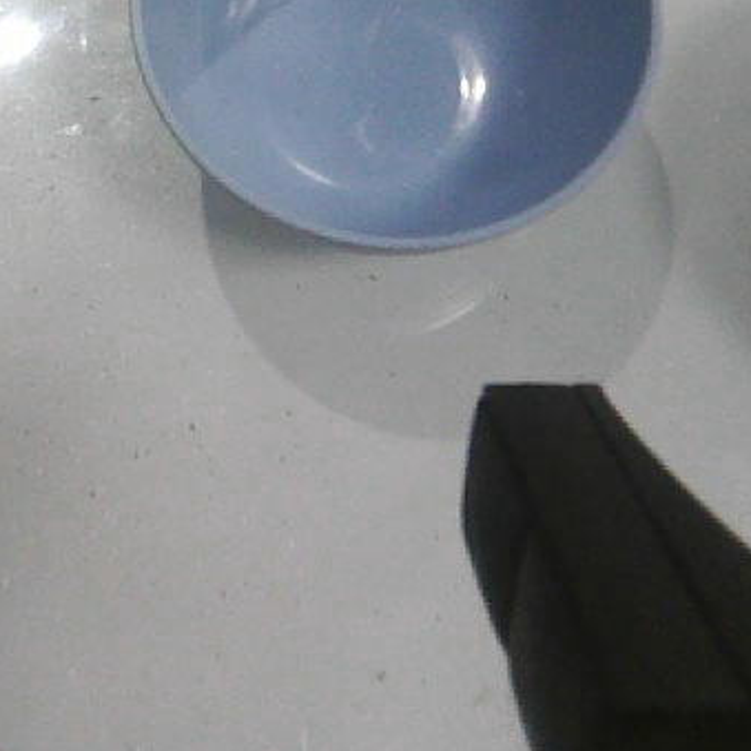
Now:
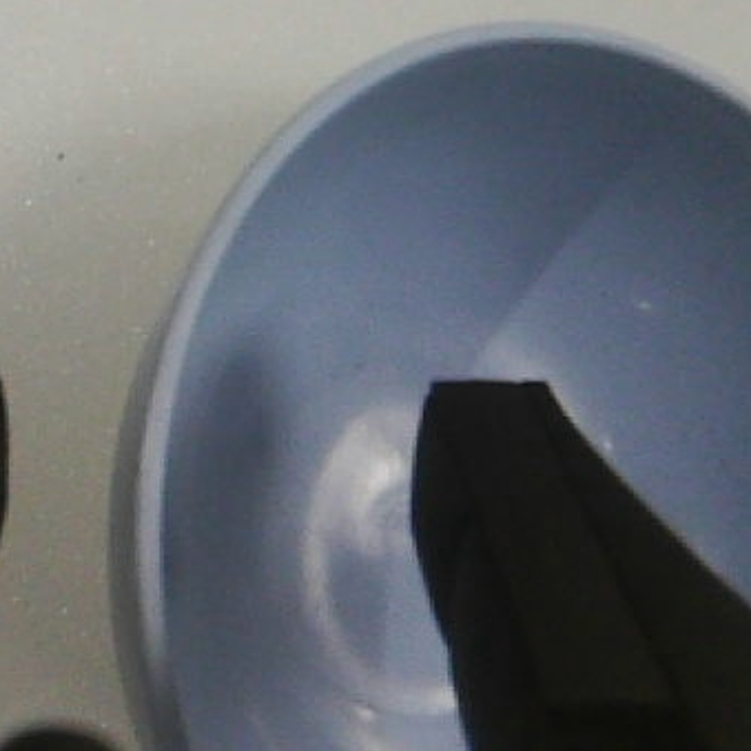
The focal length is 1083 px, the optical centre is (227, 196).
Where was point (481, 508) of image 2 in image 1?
on the gripper
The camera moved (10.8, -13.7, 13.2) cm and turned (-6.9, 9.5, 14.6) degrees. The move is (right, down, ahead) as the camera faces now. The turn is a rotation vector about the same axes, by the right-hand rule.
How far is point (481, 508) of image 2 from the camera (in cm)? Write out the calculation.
In image 1: it moves with the camera, so can't triangulate
Estimated depth ≈ 9.4 cm
